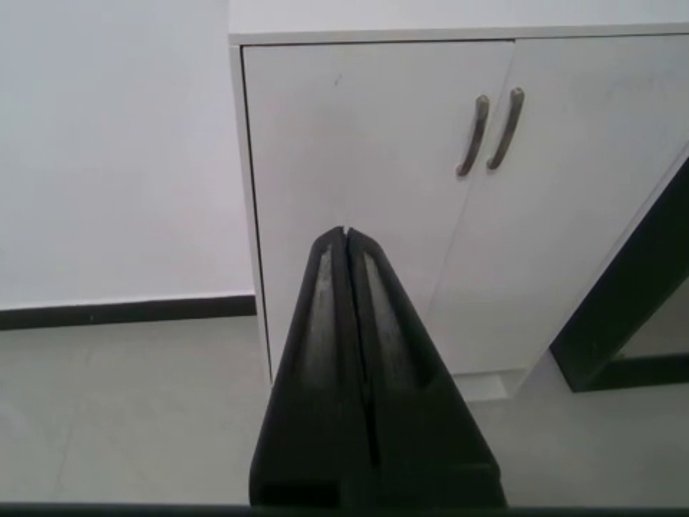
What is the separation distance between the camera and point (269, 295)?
2.016 feet

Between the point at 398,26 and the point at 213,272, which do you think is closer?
the point at 398,26

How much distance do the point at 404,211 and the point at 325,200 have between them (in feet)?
0.31

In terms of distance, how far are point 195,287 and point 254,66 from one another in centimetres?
69.2

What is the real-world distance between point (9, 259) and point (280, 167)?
703 mm

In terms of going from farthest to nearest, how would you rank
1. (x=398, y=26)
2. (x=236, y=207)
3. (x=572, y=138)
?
(x=236, y=207), (x=572, y=138), (x=398, y=26)

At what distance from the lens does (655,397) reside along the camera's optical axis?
3.519 feet

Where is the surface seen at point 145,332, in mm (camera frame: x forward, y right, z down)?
(1026, -447, 166)

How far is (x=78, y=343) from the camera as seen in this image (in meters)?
0.99

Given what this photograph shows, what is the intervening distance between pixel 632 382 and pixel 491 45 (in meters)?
0.94

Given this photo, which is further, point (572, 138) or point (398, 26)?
point (572, 138)

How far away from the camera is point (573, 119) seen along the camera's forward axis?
1.616ft

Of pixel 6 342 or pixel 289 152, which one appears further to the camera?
pixel 6 342

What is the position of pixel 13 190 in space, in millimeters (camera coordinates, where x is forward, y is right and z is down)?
(747, -555, -115)

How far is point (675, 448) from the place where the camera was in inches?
39.42

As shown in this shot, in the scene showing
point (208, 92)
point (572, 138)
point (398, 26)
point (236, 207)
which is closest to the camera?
point (398, 26)

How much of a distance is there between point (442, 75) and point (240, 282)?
27.19 inches

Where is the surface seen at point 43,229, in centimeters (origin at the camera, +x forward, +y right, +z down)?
(81.5, -54.6, -5.4)

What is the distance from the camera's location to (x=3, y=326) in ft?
3.21

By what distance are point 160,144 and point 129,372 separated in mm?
511

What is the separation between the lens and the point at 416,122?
0.46 m

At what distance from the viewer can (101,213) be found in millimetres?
808

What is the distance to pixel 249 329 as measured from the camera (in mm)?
1052
